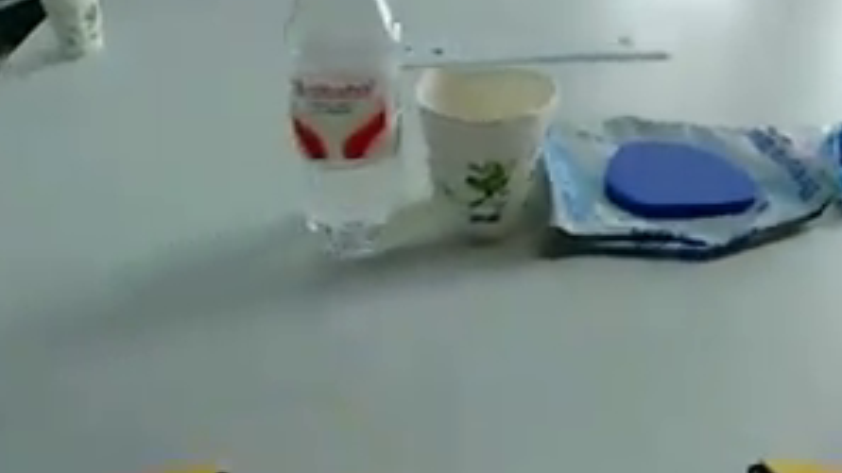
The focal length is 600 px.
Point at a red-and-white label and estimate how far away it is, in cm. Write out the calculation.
Pixel: (341, 111)
Edge pixels: (293, 118), (395, 118)
Apparent span = 395 - 293 = 102 px
Actual span ≈ 4.7 cm
Distance = focal length * actual span / apparent span = 600 * 4.7 / 102 = 27.6 cm
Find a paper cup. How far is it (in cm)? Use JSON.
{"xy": [491, 145], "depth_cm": 29.2}
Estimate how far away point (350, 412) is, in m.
0.246
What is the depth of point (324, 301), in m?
0.296
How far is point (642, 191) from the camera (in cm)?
36.1
